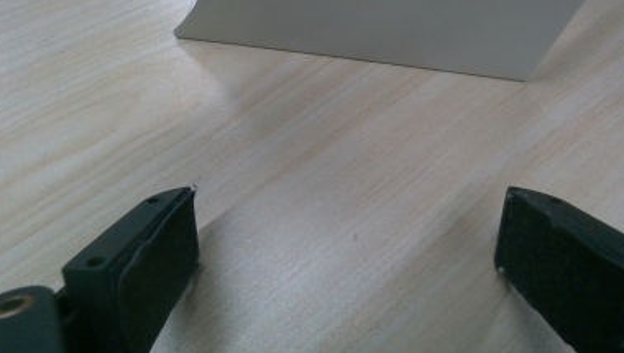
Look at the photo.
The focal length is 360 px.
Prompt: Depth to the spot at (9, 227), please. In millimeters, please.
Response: 107

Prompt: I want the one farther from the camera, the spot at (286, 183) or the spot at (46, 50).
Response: spot at (46, 50)

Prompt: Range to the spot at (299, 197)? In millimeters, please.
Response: 113

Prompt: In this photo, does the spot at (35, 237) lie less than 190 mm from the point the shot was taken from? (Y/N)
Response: Y

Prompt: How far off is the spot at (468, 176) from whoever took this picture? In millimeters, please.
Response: 117

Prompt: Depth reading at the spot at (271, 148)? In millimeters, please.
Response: 122

